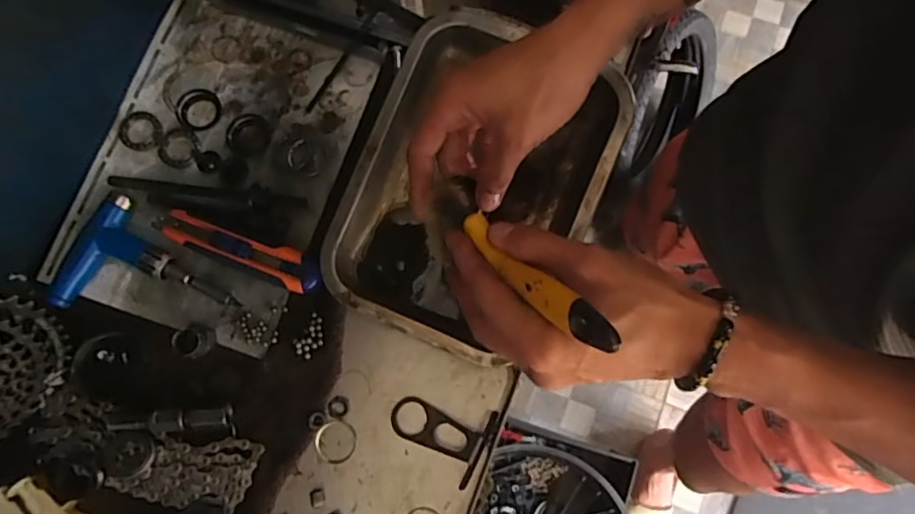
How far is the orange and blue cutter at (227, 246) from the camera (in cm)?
49.0
